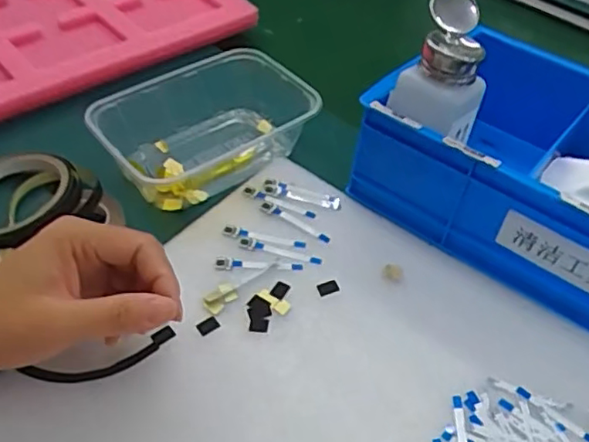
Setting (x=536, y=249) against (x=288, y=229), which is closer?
(x=536, y=249)

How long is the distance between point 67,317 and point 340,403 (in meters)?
0.161

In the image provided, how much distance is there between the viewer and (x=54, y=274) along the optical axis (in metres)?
0.323

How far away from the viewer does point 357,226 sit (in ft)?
1.500

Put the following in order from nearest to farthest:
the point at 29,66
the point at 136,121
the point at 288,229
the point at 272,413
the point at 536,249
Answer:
the point at 272,413, the point at 536,249, the point at 288,229, the point at 136,121, the point at 29,66

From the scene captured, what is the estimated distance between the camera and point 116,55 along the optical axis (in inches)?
25.99

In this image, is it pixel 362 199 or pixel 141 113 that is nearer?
pixel 362 199

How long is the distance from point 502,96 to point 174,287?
338mm

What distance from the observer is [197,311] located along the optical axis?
39.5 cm

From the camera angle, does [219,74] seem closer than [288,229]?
No

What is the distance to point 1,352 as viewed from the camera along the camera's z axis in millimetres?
316

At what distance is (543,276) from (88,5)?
0.578 metres

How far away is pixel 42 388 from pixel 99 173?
185 millimetres

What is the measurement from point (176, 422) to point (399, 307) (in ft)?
0.529

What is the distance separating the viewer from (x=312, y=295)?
16.22 inches

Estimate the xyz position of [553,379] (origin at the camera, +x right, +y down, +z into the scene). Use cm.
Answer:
(15.7, 9.6, 37.1)

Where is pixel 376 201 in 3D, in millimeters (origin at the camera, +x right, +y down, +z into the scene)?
(62, -15, 467)

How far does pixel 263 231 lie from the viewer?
1.476 feet

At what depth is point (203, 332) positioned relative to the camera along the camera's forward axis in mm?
388

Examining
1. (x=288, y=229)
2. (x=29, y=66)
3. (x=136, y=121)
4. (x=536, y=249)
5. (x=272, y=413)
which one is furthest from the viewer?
(x=29, y=66)

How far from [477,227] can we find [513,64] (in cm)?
15.4

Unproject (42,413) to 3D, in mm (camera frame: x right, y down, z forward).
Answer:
(-143, 109, 347)

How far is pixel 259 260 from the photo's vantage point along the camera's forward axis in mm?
430
